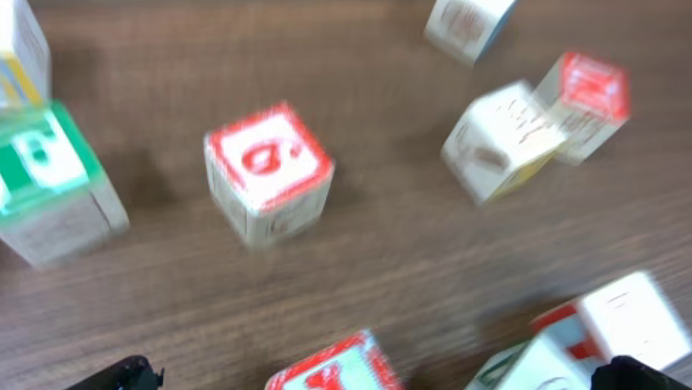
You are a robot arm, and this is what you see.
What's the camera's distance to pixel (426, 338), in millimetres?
155 millimeters
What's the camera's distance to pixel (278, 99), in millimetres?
196 millimeters
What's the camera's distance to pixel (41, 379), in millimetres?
132 millimeters
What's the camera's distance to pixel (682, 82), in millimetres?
257 millimeters
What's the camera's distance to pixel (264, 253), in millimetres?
161 millimeters
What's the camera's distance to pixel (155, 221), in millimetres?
161 millimeters
